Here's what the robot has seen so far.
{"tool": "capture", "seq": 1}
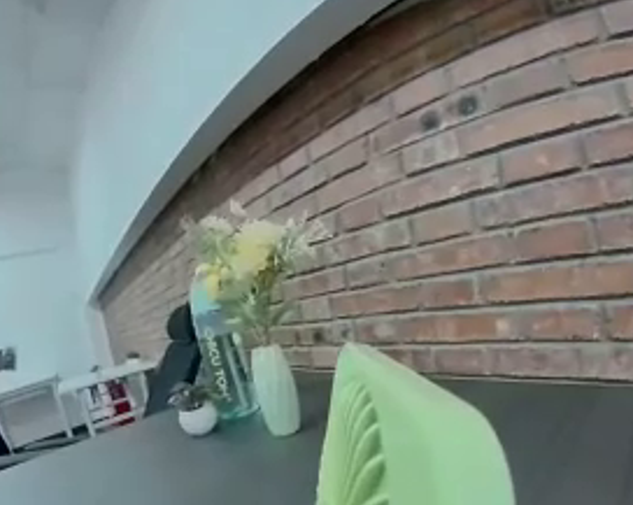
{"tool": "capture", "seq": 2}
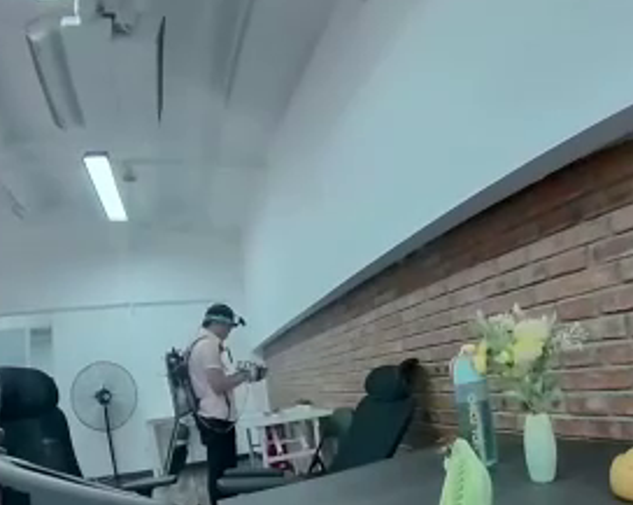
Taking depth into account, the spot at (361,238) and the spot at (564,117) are 997 millimetres apart.
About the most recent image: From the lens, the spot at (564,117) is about 664 millimetres away.
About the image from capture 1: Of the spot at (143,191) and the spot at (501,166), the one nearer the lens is the spot at (501,166).
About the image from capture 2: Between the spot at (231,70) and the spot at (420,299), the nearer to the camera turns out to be the spot at (420,299).
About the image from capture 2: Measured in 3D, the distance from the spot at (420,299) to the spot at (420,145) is 571 millimetres.
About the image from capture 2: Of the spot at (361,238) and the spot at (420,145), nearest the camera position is the spot at (420,145).
